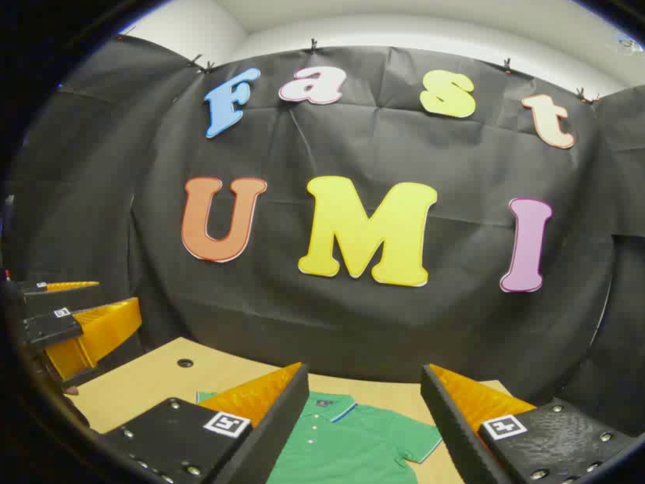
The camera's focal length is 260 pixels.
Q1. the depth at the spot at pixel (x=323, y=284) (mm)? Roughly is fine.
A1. 681

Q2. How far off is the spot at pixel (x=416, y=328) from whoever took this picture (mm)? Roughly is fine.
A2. 620

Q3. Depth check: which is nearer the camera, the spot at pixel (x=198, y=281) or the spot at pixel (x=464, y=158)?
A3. spot at pixel (x=464, y=158)

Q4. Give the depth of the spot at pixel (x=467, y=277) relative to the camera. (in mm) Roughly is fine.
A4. 593

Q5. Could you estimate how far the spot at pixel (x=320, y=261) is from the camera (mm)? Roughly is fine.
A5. 689

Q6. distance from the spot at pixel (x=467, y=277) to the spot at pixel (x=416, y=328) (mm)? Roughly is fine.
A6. 212

